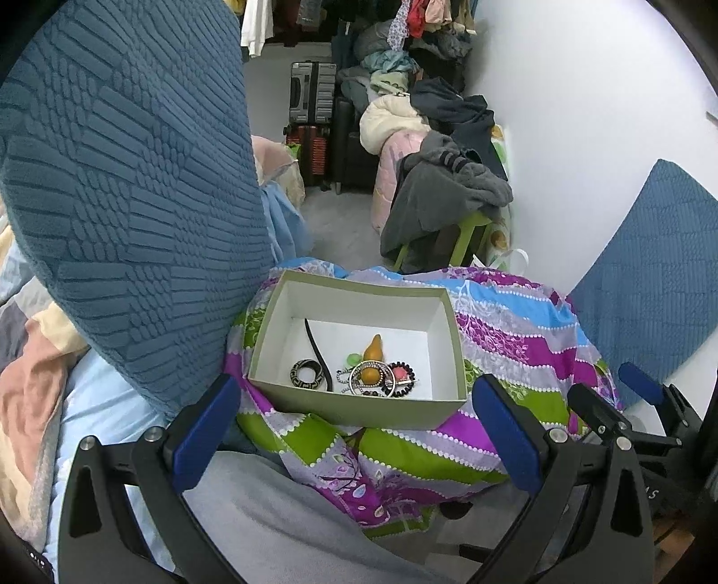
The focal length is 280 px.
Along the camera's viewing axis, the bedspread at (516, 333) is 18.9 inches out.
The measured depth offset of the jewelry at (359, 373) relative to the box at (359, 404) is 4.4 inches.
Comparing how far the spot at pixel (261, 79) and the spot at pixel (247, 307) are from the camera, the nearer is the spot at pixel (247, 307).
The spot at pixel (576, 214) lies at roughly 23.2 inches from the camera.
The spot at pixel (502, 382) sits 16.0 inches from the camera.
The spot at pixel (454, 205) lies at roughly 30.4 inches from the camera.
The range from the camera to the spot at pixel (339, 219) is 57.5 inches.
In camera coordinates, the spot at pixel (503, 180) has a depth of 30.1 inches.
